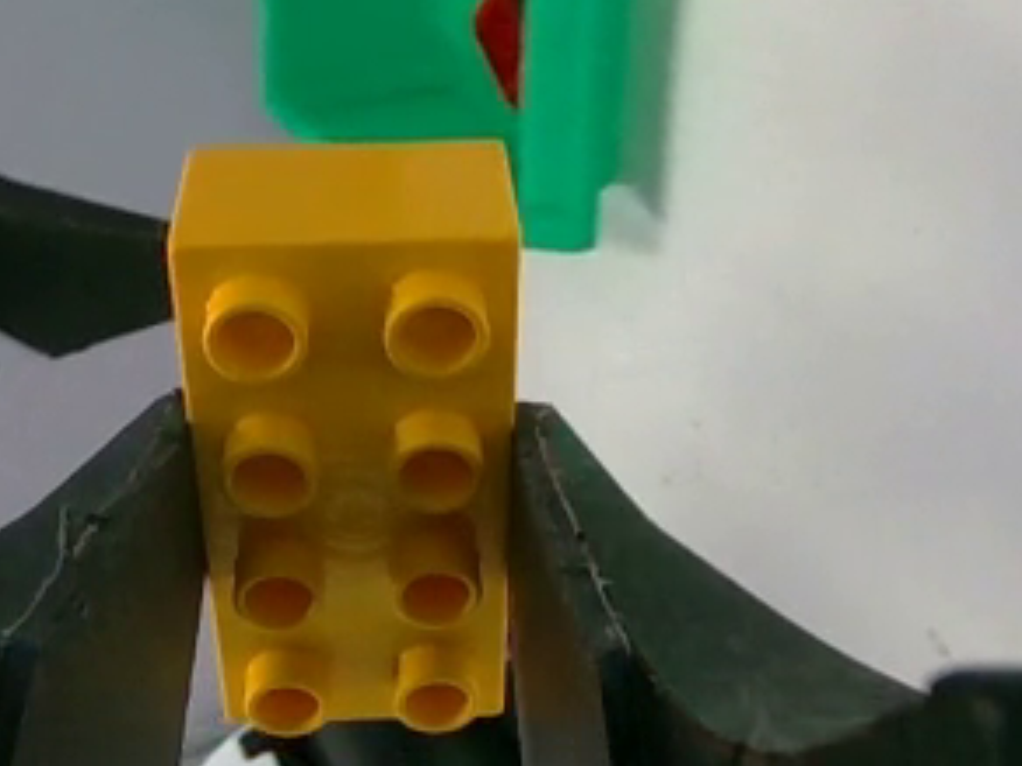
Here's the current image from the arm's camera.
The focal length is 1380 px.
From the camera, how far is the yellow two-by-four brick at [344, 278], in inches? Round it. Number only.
5
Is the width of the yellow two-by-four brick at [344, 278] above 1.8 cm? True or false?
True.
